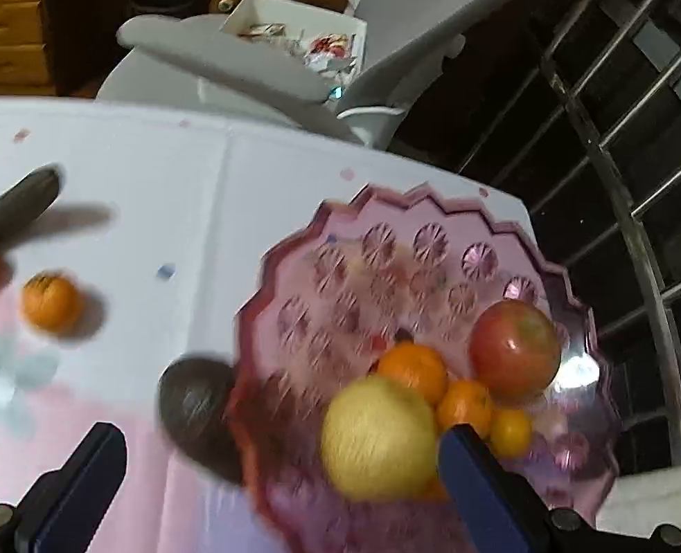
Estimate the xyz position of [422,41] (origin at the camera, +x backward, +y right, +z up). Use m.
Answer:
(-0.404, 0.095, 0.252)

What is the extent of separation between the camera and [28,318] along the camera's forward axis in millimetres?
196

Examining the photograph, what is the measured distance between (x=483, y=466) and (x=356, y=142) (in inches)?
18.32

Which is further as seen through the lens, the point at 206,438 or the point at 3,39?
the point at 3,39

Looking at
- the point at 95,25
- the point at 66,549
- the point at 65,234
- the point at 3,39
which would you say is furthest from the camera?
the point at 95,25

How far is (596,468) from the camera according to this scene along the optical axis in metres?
0.237

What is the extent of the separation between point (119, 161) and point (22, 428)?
21.1cm

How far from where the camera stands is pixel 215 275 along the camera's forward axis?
276mm

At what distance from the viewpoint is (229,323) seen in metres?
0.264

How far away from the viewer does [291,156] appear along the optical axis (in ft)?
1.155

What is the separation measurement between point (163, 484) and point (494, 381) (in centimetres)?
20.9

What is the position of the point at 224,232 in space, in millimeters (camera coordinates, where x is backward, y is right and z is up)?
(-294, -82, 32)

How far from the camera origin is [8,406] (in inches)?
7.35

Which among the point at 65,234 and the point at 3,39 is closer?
the point at 65,234

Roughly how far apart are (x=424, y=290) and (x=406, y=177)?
134 mm

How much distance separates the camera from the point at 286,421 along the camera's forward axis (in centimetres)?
20.3

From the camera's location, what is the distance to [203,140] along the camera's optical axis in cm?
33.1

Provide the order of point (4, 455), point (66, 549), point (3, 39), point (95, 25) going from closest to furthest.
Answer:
point (66, 549) < point (4, 455) < point (3, 39) < point (95, 25)

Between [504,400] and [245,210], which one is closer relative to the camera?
[504,400]

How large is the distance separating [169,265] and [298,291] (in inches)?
3.91

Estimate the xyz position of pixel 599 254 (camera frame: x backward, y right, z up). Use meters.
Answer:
(-0.480, 0.338, 0.035)

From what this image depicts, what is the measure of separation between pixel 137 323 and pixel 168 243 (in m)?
0.063

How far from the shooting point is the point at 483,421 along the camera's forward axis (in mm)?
248
